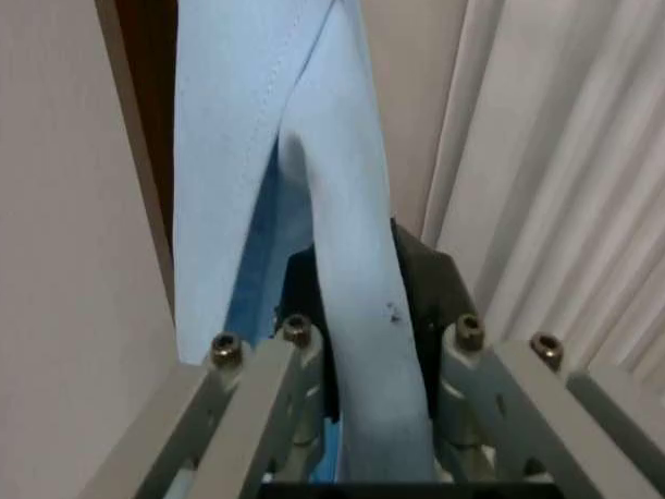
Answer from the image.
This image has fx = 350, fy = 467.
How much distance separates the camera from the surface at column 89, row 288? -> about 33.2 cm
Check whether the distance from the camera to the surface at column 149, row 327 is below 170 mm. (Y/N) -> N
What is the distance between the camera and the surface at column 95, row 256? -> about 32.4 cm
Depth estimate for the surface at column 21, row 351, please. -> about 31.7 cm
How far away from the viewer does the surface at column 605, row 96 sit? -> about 36.4 cm
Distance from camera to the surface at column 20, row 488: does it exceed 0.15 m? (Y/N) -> Y
